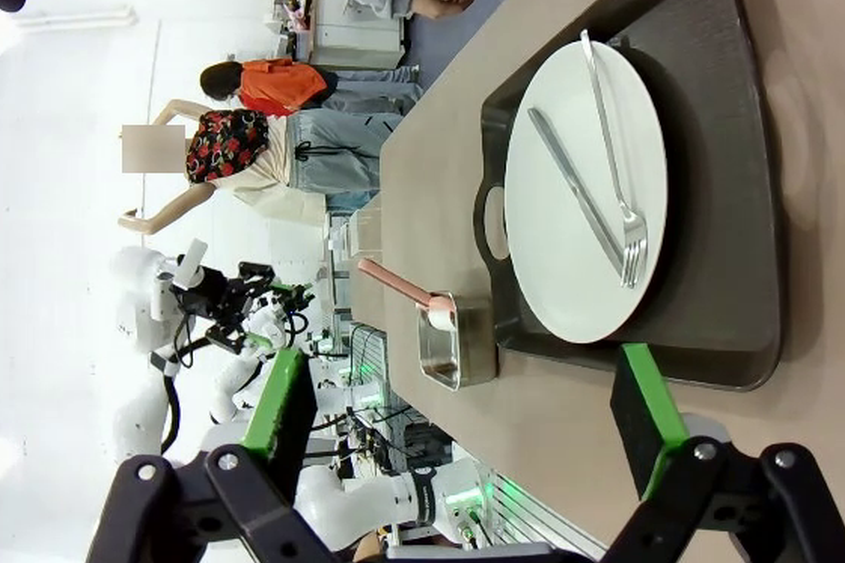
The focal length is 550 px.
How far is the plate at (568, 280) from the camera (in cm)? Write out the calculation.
Physical span ≈ 23.1 cm
Opposite edges: (586, 66), (586, 342)
Span in the image = 342 - 66 = 276 px
Depth = focal length * physical span / span in the image = 550 * 23.1 / 276 = 46.0 cm
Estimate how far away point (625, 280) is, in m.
0.403
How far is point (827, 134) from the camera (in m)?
0.253
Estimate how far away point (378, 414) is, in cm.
207.8
